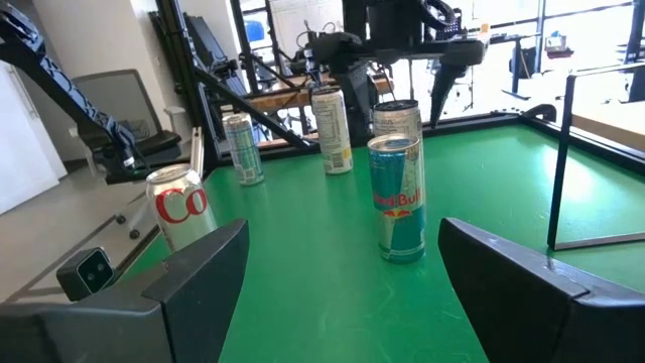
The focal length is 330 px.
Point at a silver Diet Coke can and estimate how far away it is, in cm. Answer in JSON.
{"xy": [175, 192], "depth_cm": 37.5}
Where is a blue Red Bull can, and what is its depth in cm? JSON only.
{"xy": [395, 147], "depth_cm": 32.0}
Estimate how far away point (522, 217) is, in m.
0.418
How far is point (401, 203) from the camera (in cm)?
33.3
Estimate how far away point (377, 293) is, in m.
0.334
